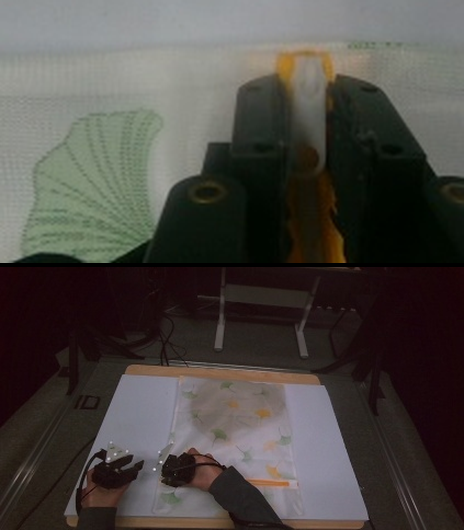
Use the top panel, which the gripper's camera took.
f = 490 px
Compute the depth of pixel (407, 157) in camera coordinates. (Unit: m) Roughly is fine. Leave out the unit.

0.07

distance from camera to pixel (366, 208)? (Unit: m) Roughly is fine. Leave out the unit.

0.07

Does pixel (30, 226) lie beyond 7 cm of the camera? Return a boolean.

True

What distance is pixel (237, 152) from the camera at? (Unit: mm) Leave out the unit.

74

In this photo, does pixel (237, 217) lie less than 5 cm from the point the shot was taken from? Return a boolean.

False

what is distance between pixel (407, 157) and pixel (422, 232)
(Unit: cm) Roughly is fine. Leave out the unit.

1

